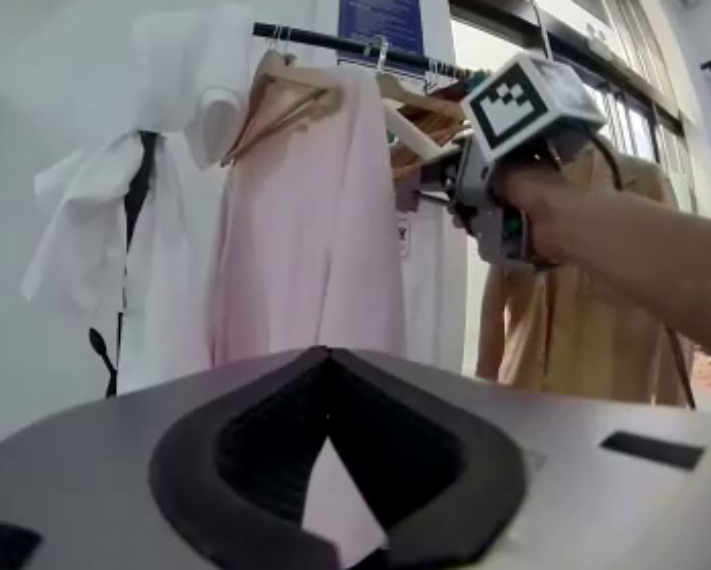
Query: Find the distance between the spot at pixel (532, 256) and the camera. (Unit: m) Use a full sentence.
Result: Along the camera's viewing axis, the spot at pixel (532, 256) is 0.239 metres out.
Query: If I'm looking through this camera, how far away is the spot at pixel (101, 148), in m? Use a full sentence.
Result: The image puts the spot at pixel (101, 148) at a depth of 0.301 metres.
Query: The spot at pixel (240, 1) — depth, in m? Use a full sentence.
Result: The spot at pixel (240, 1) appears at a camera distance of 0.629 metres.
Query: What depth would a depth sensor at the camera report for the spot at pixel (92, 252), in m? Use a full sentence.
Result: The z-distance from the camera to the spot at pixel (92, 252) is 0.308 metres.
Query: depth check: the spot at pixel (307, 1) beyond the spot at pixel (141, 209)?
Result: yes
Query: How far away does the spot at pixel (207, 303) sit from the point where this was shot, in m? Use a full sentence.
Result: As far as I can tell, the spot at pixel (207, 303) is 0.574 metres from the camera.
